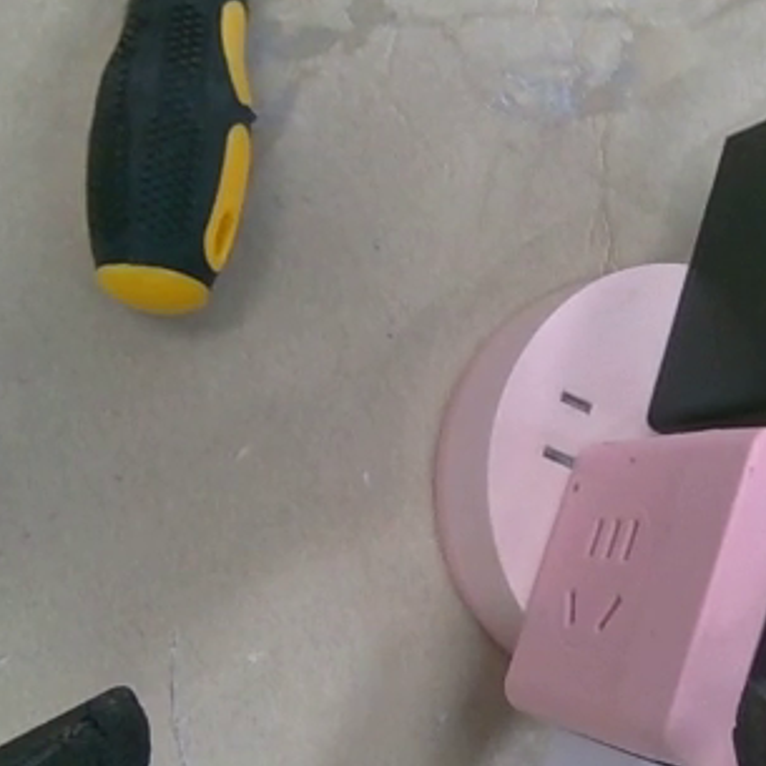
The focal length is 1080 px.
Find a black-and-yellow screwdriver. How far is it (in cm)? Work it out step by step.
Position in the image: (169, 109)
Edge pixels: (96, 110), (252, 110)
Size in pixels = 252 − 96 = 156 px
True size ≈ 2.8 cm
Depth = focal length × true size ÷ size in pixels = 1080 × 2.8 ÷ 156 = 19.4 cm
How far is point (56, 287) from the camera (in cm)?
21.3
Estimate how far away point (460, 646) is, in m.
0.25
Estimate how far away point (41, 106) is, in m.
0.21
